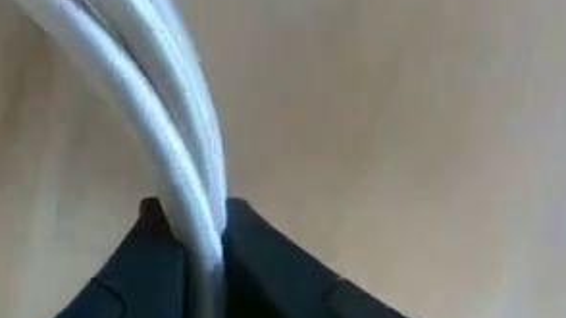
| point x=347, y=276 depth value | 129 millimeters. |
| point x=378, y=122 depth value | 119 millimeters. |
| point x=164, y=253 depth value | 84 millimeters. |
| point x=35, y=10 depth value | 86 millimeters. |
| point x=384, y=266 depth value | 130 millimeters. |
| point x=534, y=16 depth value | 118 millimeters. |
